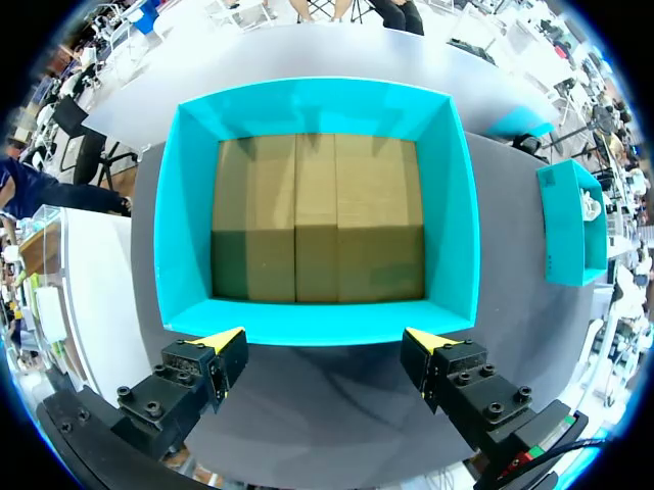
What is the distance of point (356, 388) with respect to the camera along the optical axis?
0.338m

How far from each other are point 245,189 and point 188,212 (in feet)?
0.346

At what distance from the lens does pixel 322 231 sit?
0.331 meters

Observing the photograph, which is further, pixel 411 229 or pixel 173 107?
pixel 173 107

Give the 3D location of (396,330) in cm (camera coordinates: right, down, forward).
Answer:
(7.7, 8.6, 21.2)

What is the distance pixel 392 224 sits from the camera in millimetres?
333

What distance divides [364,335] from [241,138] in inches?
14.35

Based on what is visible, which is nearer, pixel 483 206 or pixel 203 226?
pixel 203 226

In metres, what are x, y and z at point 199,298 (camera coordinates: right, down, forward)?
(-0.192, 0.074, 0.285)

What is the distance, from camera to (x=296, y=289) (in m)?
0.330

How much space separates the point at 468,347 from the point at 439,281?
24.4 cm

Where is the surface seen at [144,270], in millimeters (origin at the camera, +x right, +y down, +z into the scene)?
(-376, 42, 332)

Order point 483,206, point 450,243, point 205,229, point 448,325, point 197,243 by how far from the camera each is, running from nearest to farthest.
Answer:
point 448,325 → point 450,243 → point 197,243 → point 205,229 → point 483,206

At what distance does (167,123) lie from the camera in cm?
45.5

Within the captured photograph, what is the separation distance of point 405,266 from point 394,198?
112mm

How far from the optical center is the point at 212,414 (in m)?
0.334

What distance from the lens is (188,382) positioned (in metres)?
0.052

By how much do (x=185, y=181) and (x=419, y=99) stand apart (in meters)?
0.340

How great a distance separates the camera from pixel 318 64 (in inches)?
15.83

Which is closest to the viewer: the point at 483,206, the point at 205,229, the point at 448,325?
the point at 448,325

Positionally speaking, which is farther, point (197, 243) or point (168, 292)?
point (197, 243)

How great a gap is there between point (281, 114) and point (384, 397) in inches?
20.79

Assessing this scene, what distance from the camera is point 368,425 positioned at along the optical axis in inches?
13.35
